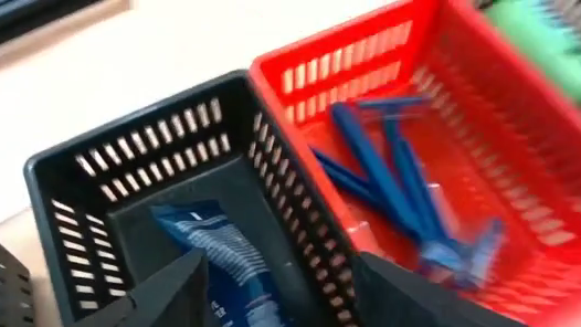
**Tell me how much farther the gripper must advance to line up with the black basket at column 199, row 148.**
0.097 m.

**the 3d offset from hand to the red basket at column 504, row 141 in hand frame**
0.119 m right, then 0.023 m up, then 0.082 m forward.

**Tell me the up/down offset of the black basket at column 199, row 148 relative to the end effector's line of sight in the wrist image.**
0.016 m up.

